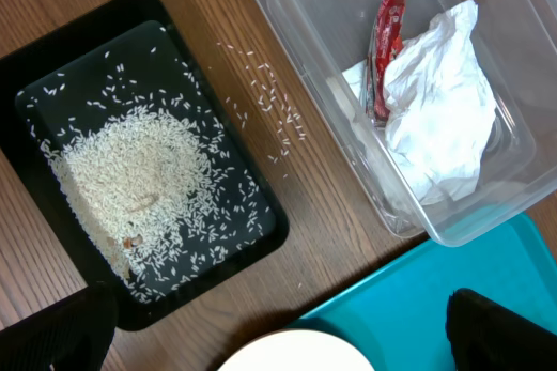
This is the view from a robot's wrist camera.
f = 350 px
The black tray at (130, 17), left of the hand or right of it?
left
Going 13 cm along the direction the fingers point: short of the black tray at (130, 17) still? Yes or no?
yes
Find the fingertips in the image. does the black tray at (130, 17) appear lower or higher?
higher
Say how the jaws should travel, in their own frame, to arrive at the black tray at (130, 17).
left: 14.7 cm, then up: 6.6 cm, then forward: 29.5 cm
